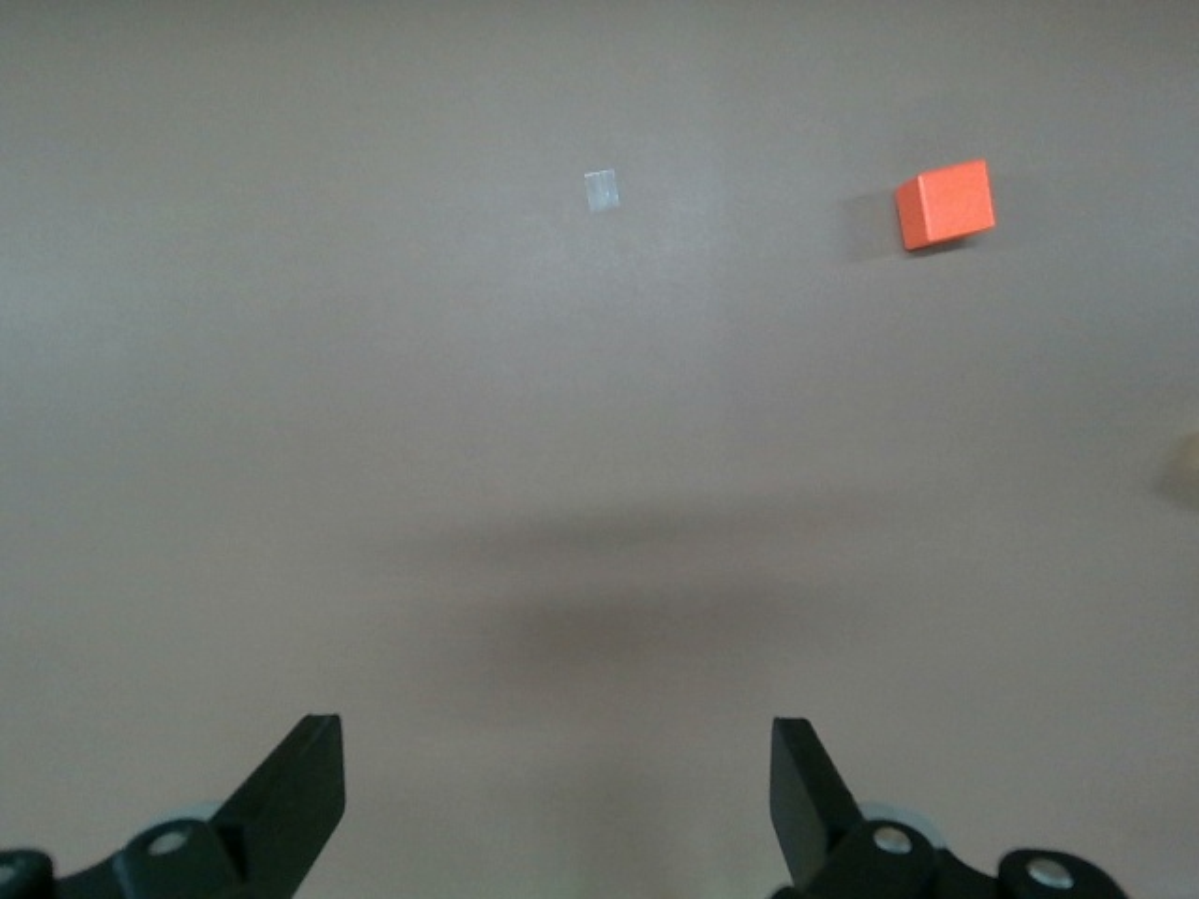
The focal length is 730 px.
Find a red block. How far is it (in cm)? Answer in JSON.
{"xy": [943, 205], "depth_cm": 51.8}
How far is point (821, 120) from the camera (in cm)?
55.8
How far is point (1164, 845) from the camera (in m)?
0.643
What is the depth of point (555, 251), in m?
0.580
